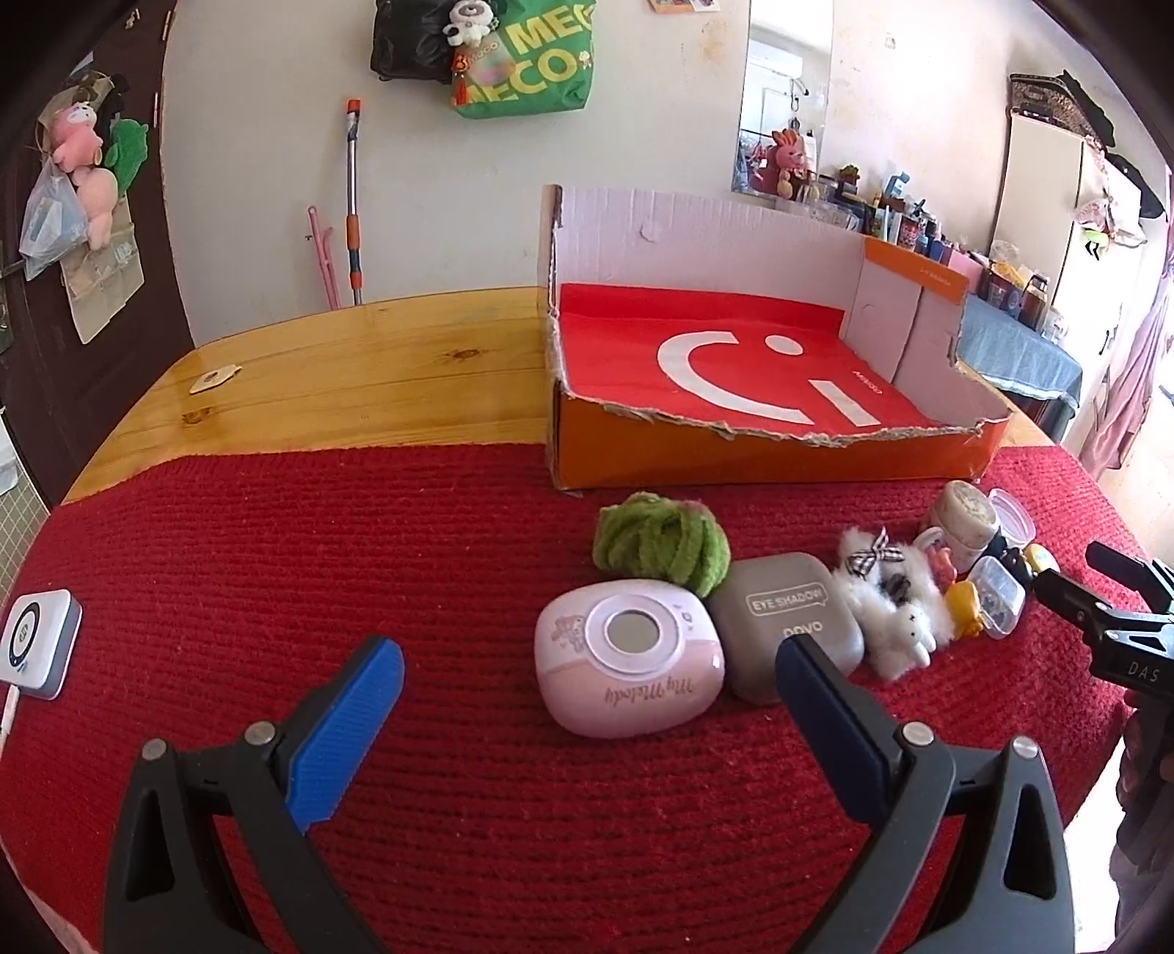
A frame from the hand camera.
> Would a 4 cm gap between the fingers be wide enough for the green plush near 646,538?
Yes
> Which is it in the photo: is the cardboard box near 723,343 up or down from the pink case near 601,690?
Up
> If you start at the green plush and move toward the pink case near 601,690 in the picture, do you go down or up?
Down
